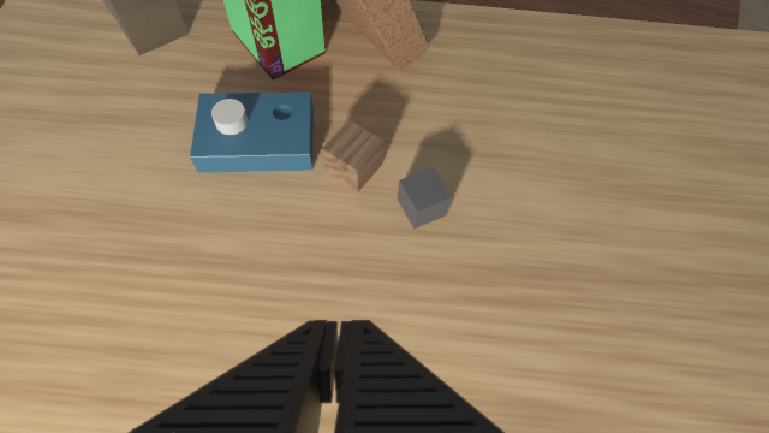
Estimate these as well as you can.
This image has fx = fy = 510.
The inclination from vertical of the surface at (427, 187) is 90 deg.
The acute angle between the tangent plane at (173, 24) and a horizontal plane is 90 deg.
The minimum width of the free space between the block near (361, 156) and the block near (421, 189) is 0.02 m.
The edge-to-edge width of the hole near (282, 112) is 0.01 m.
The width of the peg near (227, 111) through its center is 0.02 m.
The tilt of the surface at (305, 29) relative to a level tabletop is 90 deg.
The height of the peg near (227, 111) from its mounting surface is 0.01 m.
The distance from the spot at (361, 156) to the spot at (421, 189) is 0.04 m.
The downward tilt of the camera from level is 63 deg.
